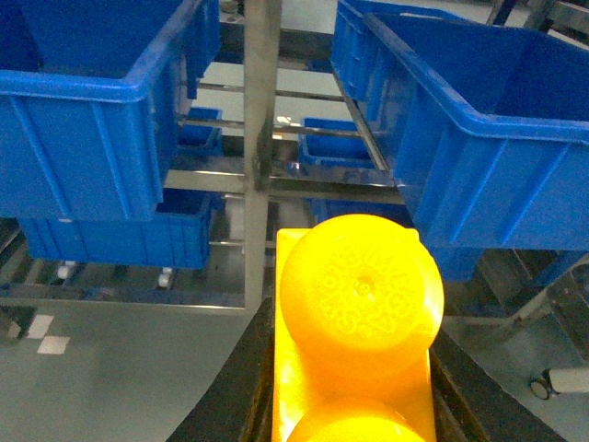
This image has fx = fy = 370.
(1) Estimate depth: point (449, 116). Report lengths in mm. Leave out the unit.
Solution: 358
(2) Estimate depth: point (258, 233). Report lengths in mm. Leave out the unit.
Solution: 649
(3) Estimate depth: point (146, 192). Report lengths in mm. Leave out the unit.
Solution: 410
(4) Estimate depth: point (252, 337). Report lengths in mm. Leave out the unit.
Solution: 76
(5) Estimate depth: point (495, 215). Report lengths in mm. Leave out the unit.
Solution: 419
